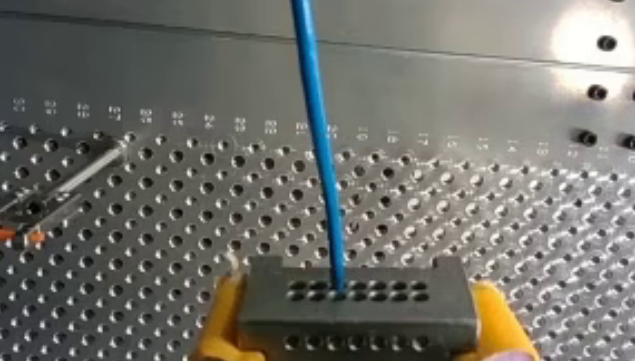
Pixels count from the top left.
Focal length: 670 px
**Camera distance of the point at 609,105?**
16.9 inches

**Can you estimate how far the point at 622,210 is from the point at 609,105?**
2.9 inches

**What's the length of the vector from the point at 219,94 to the point at 370,76?**
3.8 inches

**I need to know if the point at 235,43 is closer than 30 inches to the camera. Return a boolean.**
True

**What's the camera depth reading for the point at 370,76?**
16.9 inches

